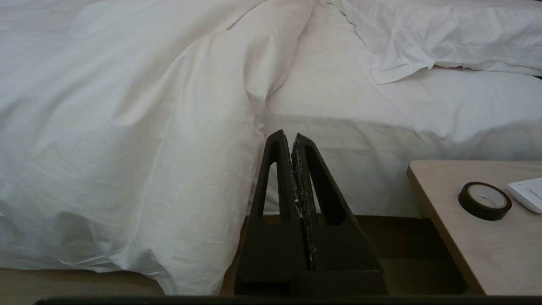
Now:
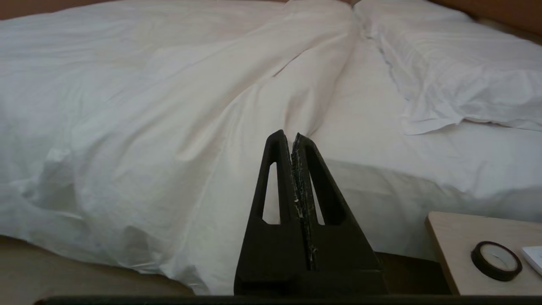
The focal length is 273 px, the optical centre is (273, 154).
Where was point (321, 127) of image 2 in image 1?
[287, 82]
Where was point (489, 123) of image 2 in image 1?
[460, 67]
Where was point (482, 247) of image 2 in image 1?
[470, 188]
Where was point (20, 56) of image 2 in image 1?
out of view
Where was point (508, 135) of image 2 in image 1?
[479, 77]
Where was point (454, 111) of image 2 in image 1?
[426, 55]
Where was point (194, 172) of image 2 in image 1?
[139, 139]
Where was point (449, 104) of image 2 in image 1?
[420, 47]
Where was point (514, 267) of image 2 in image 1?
[503, 204]
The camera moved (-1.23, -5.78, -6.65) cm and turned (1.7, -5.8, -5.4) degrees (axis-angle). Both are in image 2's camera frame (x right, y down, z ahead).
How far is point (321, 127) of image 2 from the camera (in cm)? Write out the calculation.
Match in image 1: (287, 82)
Lens distortion: small
With the camera's turn undone = (287, 82) rotated by (-1.7, 5.8, 5.4) degrees = (321, 93)
Disparity in y = 93 − 127 = -34 px
Pixels from centre = 93 − 154 = -61 px
Depth = (focal length × move down − pixels from centre × move ahead) ÷ disparity = (273 × (-5.78) − (-61) × (-6.65)) ÷ (-34) = (-1577.94 − 405.65) ÷ (-34) = -1983.59 ÷ (-34) = 58.3 cm
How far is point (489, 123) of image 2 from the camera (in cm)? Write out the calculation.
Match in image 1: (460, 67)
Lens distortion: small
With the camera's turn undone = (460, 67) rotated by (-1.7, 5.8, 5.4) degrees = (510, 90)
Disparity in y = 90 − 123 = -33 px
Pixels from centre = 90 − 154 = -64 px
Depth = (focal length × move down − pixels from centre × move ahead) ÷ disparity = (273 × (-5.78) − (-64) × (-6.65)) ÷ (-33) = (-1577.94 − 425.6) ÷ (-33) = -2003.54 ÷ (-33) = 60.7 cm
